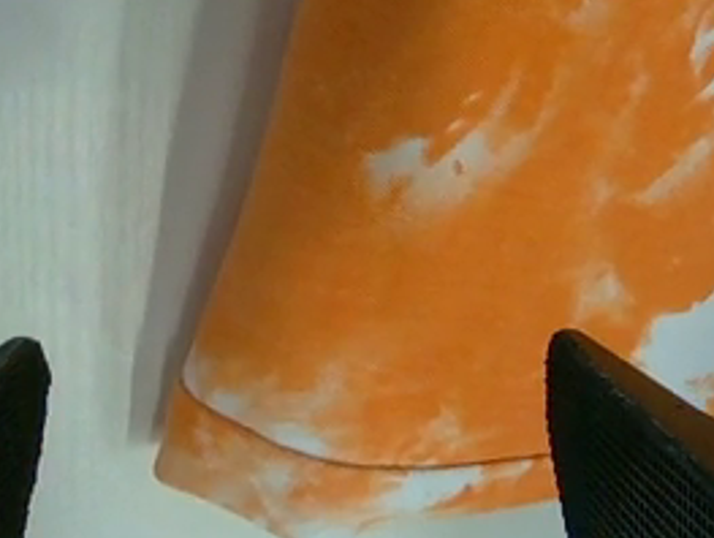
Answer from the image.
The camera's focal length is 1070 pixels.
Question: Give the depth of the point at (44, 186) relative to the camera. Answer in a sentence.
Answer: The z-distance from the camera to the point at (44, 186) is 22.6 centimetres.

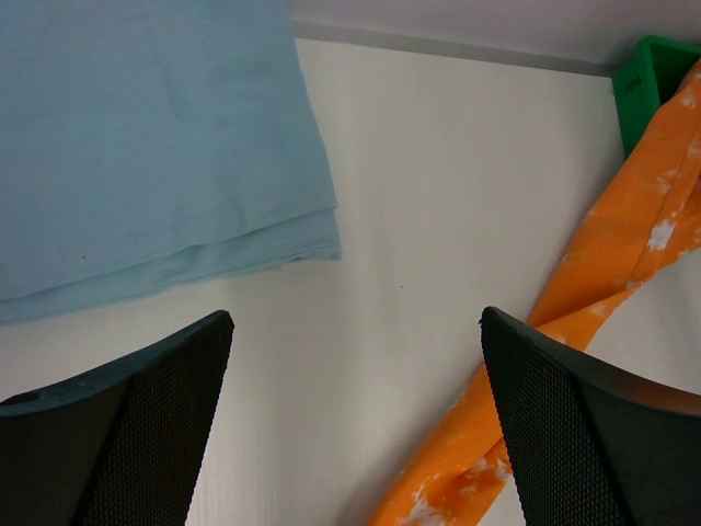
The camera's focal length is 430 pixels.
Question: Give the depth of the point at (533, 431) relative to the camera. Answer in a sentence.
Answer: The z-distance from the camera to the point at (533, 431) is 10.4 centimetres.

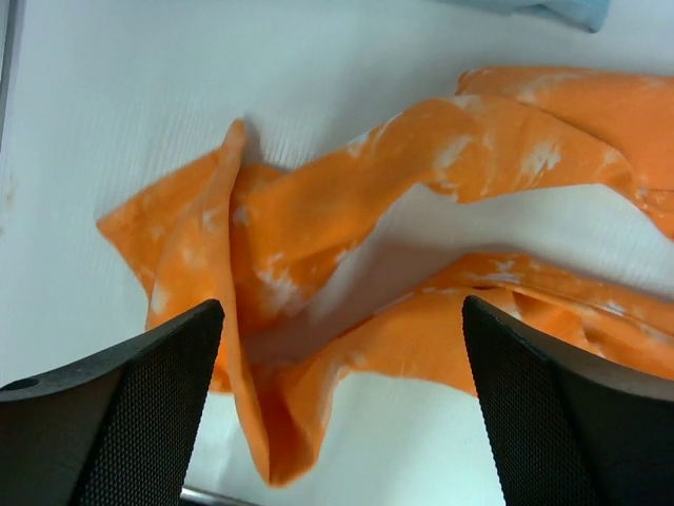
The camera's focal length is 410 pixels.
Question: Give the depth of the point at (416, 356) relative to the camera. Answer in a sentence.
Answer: The z-distance from the camera to the point at (416, 356) is 29.7 centimetres.

